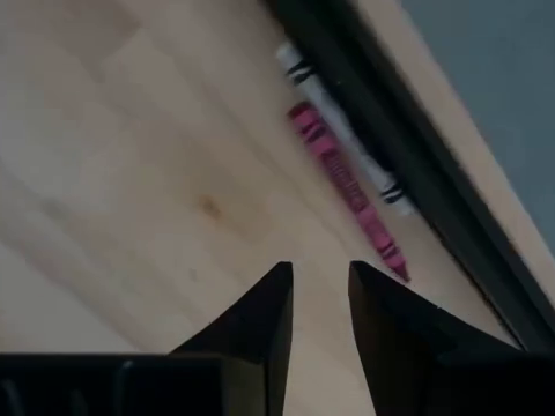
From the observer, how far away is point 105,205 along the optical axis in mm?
145

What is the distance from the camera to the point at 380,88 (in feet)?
0.427

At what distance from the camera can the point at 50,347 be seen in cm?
15.6

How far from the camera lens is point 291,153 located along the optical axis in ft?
0.491

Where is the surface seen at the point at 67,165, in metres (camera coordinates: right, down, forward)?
(-0.077, -0.016, 0.140)

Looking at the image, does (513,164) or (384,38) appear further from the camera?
(513,164)

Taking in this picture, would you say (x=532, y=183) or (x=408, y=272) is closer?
(x=408, y=272)

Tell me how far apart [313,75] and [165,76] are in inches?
2.10

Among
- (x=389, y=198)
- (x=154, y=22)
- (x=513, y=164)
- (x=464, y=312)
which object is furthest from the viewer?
(x=513, y=164)

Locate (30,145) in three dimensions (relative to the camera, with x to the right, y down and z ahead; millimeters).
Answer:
(-88, -23, 136)

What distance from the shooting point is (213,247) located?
15.5 centimetres

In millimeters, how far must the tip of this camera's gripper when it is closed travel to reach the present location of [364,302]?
21

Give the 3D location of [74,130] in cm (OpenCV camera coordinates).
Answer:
(-7.3, -2.8, 13.7)

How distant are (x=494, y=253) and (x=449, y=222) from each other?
0.026 m

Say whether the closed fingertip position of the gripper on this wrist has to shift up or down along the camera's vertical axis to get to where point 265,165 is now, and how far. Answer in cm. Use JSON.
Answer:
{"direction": "up", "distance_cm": 3.6}

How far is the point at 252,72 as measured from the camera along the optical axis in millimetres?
140

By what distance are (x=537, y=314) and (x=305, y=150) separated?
130 millimetres

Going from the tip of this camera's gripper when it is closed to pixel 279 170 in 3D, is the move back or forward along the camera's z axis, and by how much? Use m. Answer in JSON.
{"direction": "forward", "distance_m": 0.042}

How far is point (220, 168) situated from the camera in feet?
0.484

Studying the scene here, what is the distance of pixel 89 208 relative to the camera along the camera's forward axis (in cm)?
14.5

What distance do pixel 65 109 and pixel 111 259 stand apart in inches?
2.30

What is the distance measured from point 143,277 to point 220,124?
70 millimetres

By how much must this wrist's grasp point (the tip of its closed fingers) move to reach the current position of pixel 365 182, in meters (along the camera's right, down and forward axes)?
(0.022, -0.029, 0.043)

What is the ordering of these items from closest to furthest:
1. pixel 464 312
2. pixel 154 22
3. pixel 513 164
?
pixel 154 22
pixel 464 312
pixel 513 164

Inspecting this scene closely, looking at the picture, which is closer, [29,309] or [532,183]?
[29,309]

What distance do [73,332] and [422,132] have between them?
15.9cm

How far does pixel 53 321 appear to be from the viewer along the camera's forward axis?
154 millimetres
